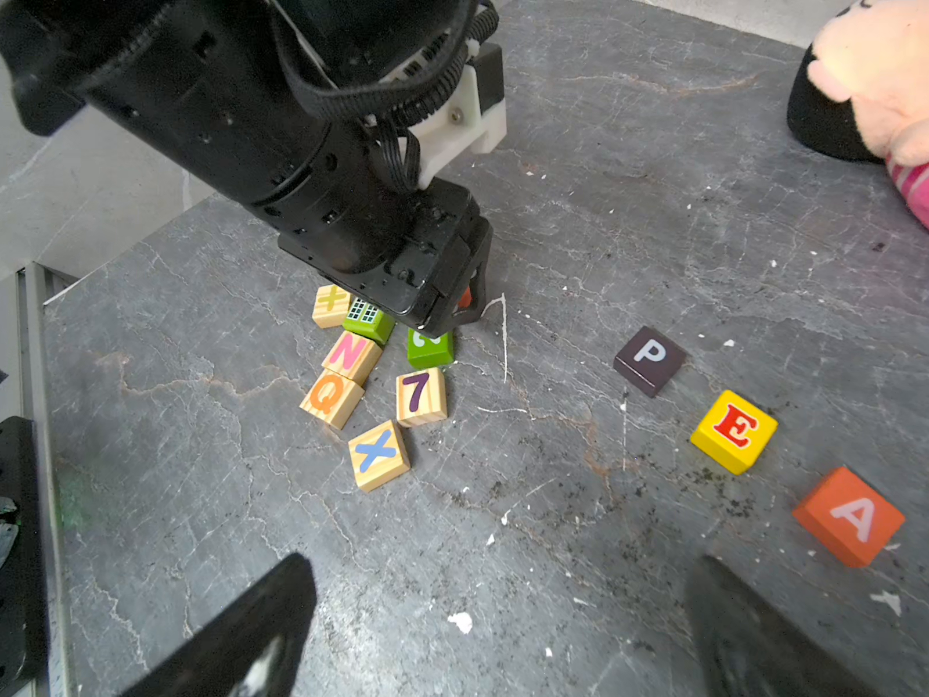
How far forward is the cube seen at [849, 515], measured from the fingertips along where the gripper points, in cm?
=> The fingertips would draw even with the cube seen at [849, 515] after a forward move of 7 cm.
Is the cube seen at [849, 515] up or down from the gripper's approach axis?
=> To aim directly at the cube seen at [849, 515], the end effector must shift, in its own frame, down.
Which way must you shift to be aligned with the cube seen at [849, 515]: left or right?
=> With the gripper as reference, the cube seen at [849, 515] sits to the right.
